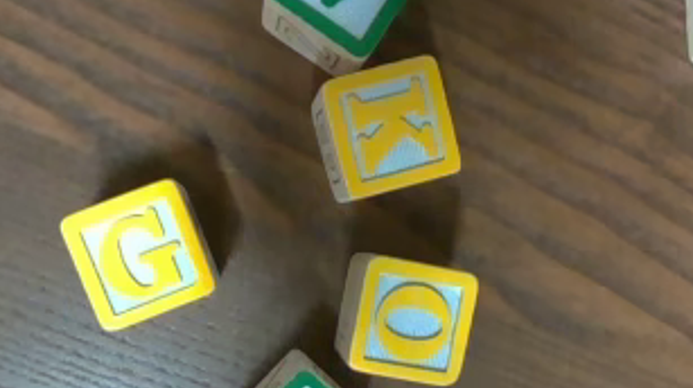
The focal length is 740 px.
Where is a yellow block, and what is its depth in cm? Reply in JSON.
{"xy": [132, 237], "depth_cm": 17.8}
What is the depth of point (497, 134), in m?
0.216
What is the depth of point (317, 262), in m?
0.214
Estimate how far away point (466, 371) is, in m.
0.222
